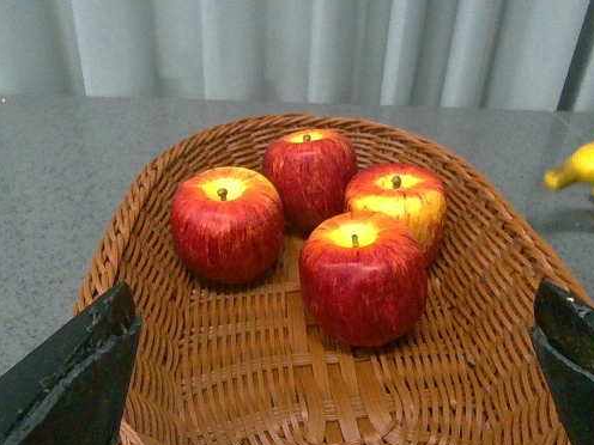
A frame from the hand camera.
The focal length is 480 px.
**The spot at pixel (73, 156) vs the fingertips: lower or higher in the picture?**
Higher.

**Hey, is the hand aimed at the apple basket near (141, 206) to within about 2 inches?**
No.

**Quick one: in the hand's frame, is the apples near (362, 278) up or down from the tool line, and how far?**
Down by 8.8 centimetres.

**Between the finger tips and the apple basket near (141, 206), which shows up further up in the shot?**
The apple basket near (141, 206).

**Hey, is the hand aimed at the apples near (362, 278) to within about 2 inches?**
No.

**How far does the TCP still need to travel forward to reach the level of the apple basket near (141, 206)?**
Approx. 17.4 centimetres.

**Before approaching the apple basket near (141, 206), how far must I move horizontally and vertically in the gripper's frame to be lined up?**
Left by 9.7 centimetres / down by 8.8 centimetres.

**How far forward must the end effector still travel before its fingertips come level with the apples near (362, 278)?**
Approx. 10.7 centimetres.

